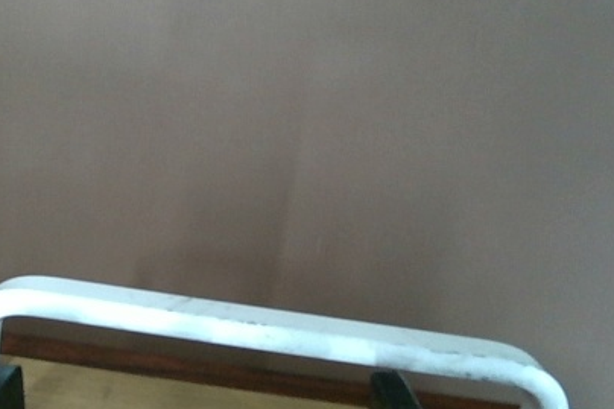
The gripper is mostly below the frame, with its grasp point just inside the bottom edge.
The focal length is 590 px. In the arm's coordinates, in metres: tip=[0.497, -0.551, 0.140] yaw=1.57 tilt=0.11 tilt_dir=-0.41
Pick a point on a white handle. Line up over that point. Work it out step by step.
White handle: pixel (259, 333)
Where the gripper would land: (225, 243)
Error right in the image ~ 0.018 m
Error up in the image ~ 0.022 m (measured in the arm's xy plane; from this camera angle, the point appears below the landing spot)
Image right, in the arm's axes = (cos(yaw), sin(yaw)) = (cos(1.57), sin(1.57)) = (0.001, 1.000)
Image up, in the arm's axes = (-sin(yaw), cos(yaw)) = (-1.000, 0.001)
Move = error right * image right + error up * image up = 0.018 * (0.001, 1.000) + 0.022 * (-1.000, 0.001) = (-0.022, 0.018) m
Goal = tip + move = (0.497, -0.551) + (-0.022, 0.018) = (0.475, -0.533) m
Length of the move = sqrt((-0.022)**2 + 0.018**2) = 0.028 m
Lined up before the move (within 0.02 m)? 0.028 >= 0.02, so no
